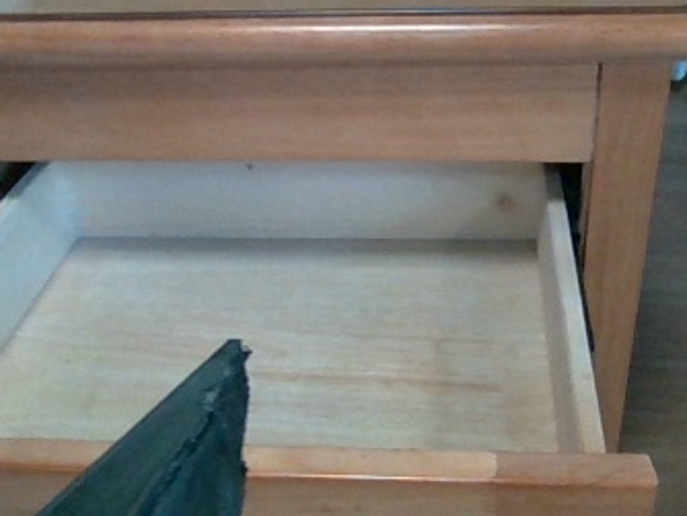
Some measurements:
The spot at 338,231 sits 0.576 metres from the camera.
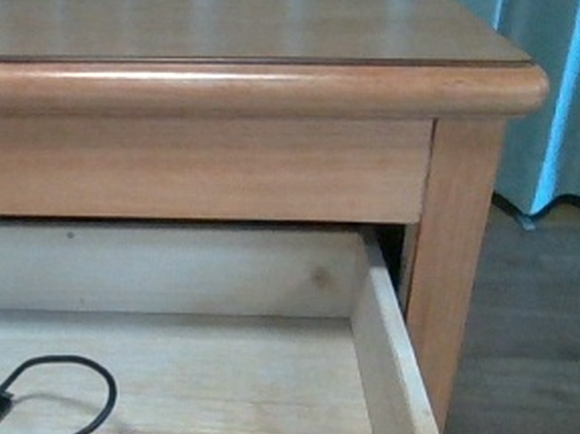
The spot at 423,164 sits 0.455 metres from the camera.
